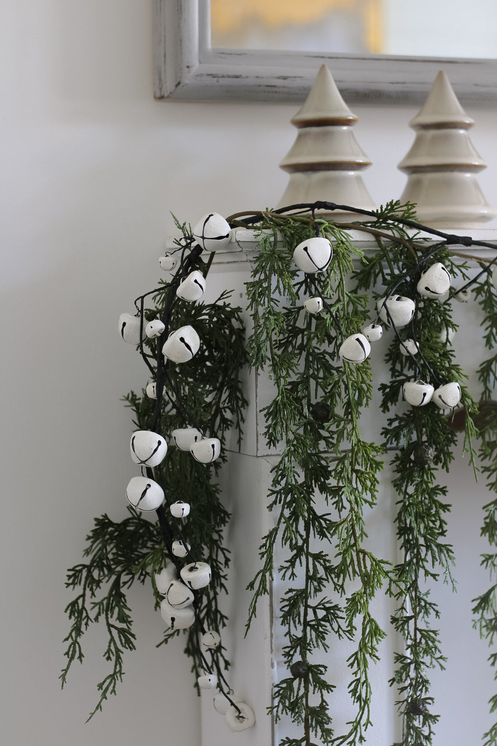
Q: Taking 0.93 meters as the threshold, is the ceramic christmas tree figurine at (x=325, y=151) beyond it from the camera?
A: Yes.
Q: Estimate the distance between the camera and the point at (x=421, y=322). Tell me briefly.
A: Close to 1.11 meters.
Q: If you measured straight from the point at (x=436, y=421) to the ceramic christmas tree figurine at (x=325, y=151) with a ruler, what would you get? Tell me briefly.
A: Close to 0.34 meters.
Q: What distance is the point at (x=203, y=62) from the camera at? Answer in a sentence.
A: That's 1.29 meters.
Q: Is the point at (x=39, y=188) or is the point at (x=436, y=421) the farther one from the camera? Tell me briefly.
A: Farther: the point at (x=39, y=188)
